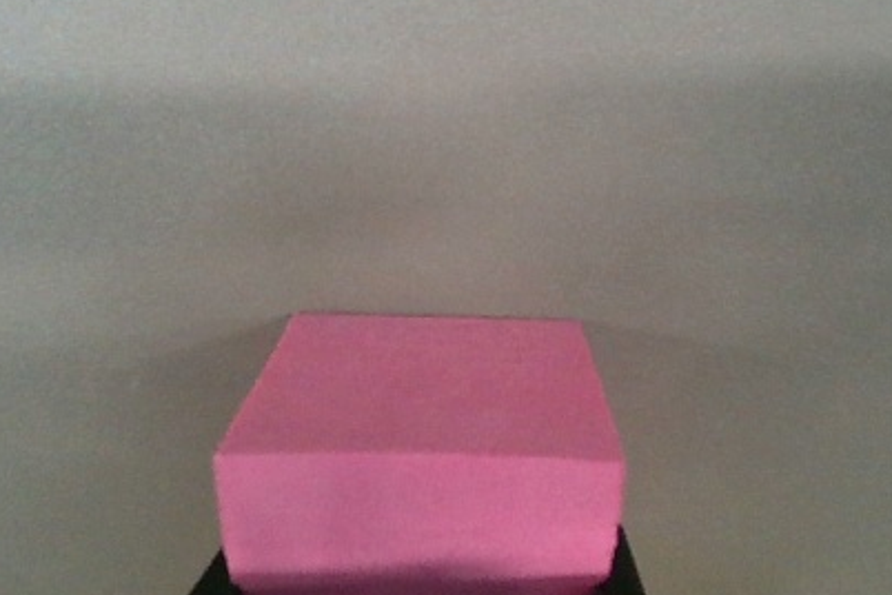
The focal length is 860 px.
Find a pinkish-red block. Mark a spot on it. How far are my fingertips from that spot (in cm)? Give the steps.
Where the fingertips would meet: pixel (430, 590), depth: about 16.4 cm
Pinkish-red block: pixel (420, 471), depth: about 12.5 cm
Forward = object depth - fingertip depth = 12.5 - 16.4 = -3.9 cm
Right of the fingertips: about 0.1 cm
Down from the fingertips: about -3.2 cm
Total distance = sqrt(forward^2 + right^2 + down^2) = sqrt((-3.9)^2 + 0.1^2 + (-3.2)^2) = 5.0 cm
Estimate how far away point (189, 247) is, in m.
0.17
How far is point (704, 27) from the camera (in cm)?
16.0
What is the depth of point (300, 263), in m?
0.17
